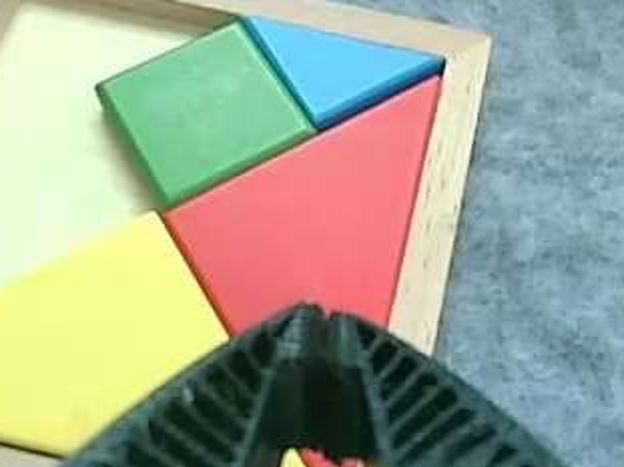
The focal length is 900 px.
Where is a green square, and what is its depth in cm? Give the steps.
Pixel: (203, 111)
Edges: (129, 147), (276, 74)
Span in pixels = sqrt((276 - 129)^2 + (147 - 74)^2) = 164 px
Real span ≈ 3.5 cm
Depth = focal length * real span / span in pixels = 900 * 3.5 / 164 = 19.2 cm
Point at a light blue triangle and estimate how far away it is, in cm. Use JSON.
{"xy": [338, 75], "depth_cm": 19.9}
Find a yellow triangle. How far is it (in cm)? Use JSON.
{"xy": [33, 365], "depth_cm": 16.2}
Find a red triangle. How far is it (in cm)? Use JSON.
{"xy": [309, 225], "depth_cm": 18.0}
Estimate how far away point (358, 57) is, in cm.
20.2
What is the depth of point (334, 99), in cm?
19.5
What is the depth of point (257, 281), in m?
0.174
